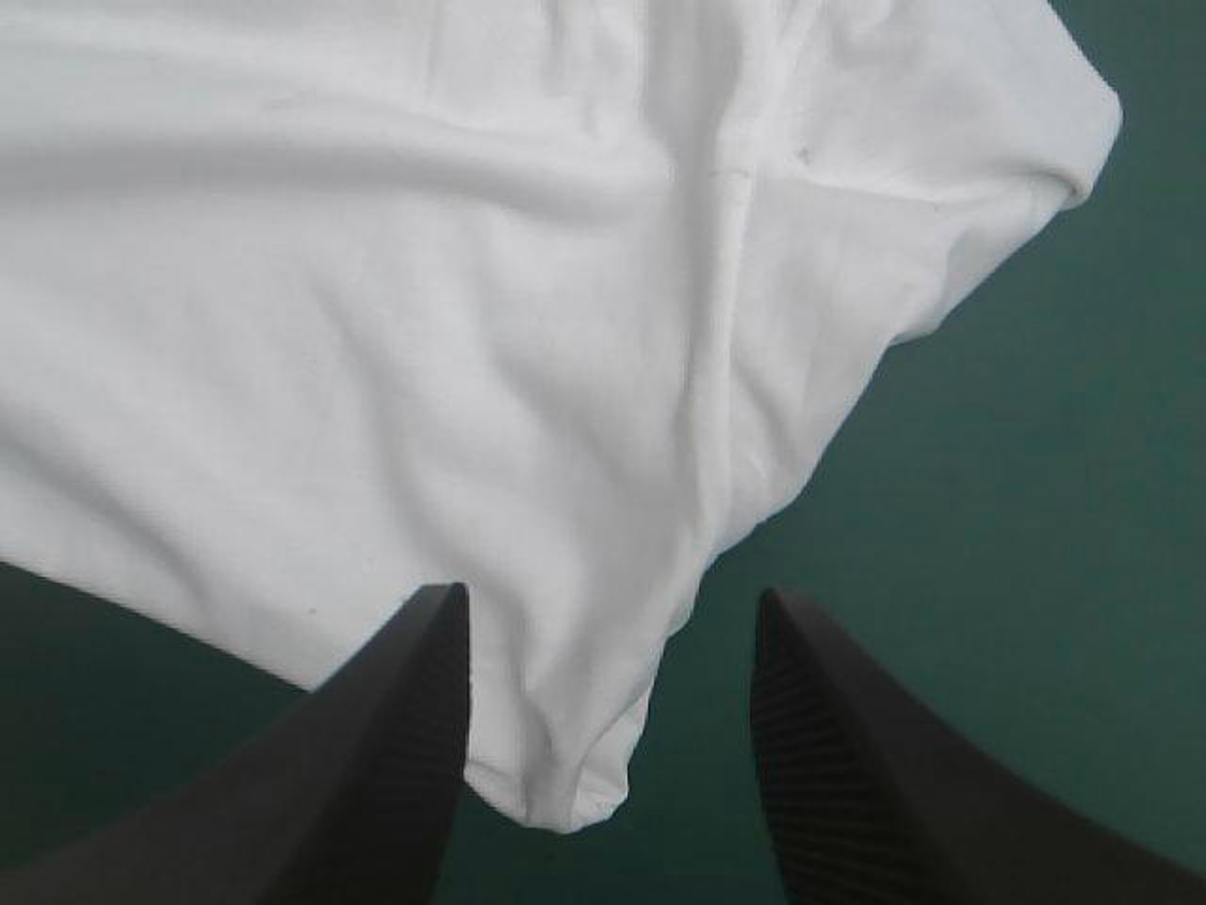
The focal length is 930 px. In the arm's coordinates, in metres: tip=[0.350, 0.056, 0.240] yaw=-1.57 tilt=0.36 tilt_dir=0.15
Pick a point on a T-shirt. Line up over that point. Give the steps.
T-shirt: at (566, 755)
Going straight down, the gripper lands at: (631, 513)
Offset right in the image ≈ -0.017 m
Offset up in the image ≈ -0.067 m
Image right, in the arm's axes = (cos(yaw), sin(yaw)) = (cos(-1.57), sin(-1.57)) = (0.001, -1.000)
Image up, in the arm's axes = (-sin(yaw), cos(yaw)) = (1.000, 0.001)
Move = offset right × image right + offset up × image up = -0.017 × (0.001, -1.000) + (-0.067) × (1.000, 0.001) = (-0.067, 0.017) m
New position = tip + move = (0.350, 0.056) + (-0.067, 0.017) = (0.283, 0.073) m
Distance to move = √((-0.067)² + 0.017²) = 0.069 m
Already lined up (within 0.02 m)? 0.069 ≥ 0.02, so no
